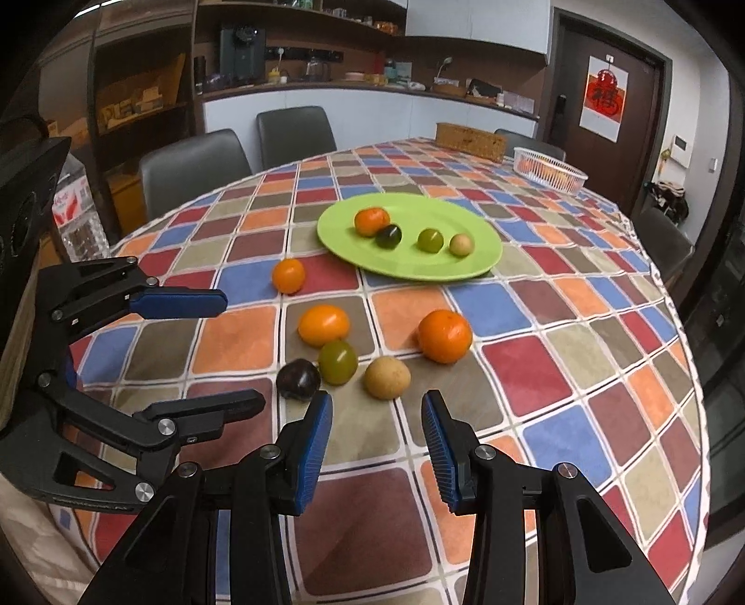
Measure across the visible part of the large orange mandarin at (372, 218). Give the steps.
Actual span ≈ 4.0 cm
Endpoints: (356, 231), (384, 209)
Span in the image = √((384 - 356)² + (231 - 209)²) = 36 px
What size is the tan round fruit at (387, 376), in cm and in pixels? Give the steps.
Actual span ≈ 2.8 cm
Endpoints: (370, 394), (402, 362)
Span in the image = √((402 - 370)² + (394 - 362)²) = 45 px
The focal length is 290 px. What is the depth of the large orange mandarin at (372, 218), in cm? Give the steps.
Depth = focal length · actual span / span in the image = 290 · 4.0 / 36 = 32.2 cm
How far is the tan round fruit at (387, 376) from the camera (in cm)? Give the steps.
Depth = focal length · actual span / span in the image = 290 · 2.8 / 45 = 18.0 cm
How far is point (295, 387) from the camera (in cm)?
16.6
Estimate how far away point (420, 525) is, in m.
0.13
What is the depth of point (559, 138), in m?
1.56
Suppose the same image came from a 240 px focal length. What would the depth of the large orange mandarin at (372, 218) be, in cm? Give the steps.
Depth = focal length · actual span / span in the image = 240 · 4.0 / 36 = 26.7 cm
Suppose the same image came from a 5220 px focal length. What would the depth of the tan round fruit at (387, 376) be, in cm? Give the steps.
Depth = focal length · actual span / span in the image = 5220 · 2.8 / 45 = 324.8 cm
